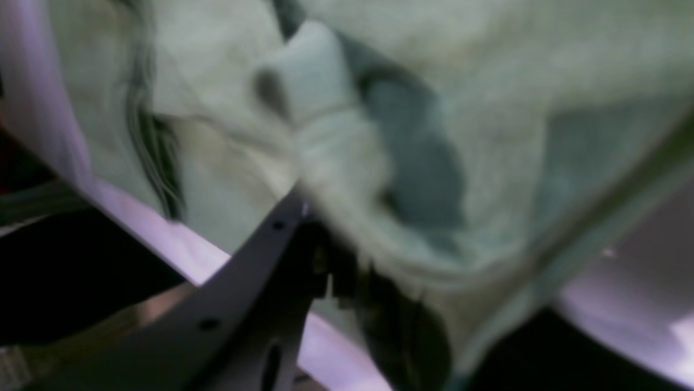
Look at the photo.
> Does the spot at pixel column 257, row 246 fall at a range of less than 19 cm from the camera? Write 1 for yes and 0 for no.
1
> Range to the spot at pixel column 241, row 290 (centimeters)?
Close to 6.5 cm.
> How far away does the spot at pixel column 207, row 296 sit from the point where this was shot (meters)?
Maybe 0.064 m.
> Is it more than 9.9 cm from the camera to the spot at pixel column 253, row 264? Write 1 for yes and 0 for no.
0
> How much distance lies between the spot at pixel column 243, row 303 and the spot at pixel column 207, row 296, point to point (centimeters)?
Somewhere around 0.7 cm.
